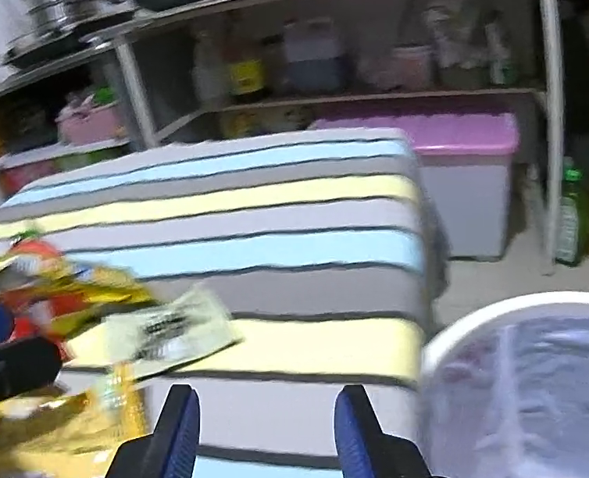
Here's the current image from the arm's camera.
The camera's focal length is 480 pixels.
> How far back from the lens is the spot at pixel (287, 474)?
19.2 cm
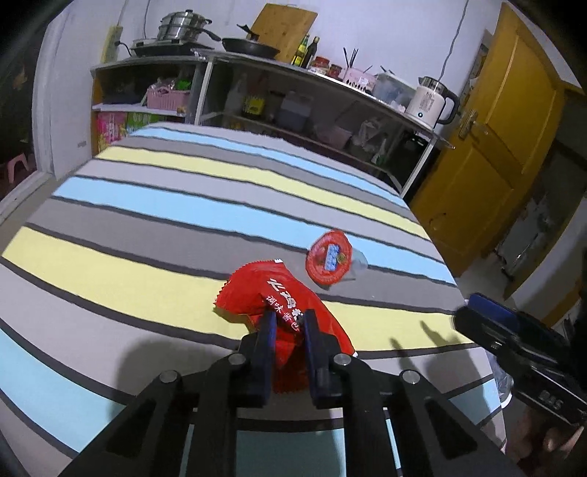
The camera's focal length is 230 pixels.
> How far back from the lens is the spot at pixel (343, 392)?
6.5 cm
